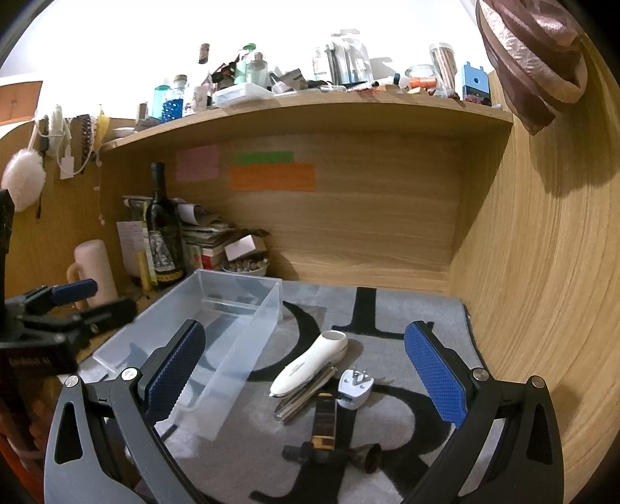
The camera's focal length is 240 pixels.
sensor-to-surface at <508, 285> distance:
22.9 cm
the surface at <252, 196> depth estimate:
54.6 cm
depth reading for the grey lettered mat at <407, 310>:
40.5 cm
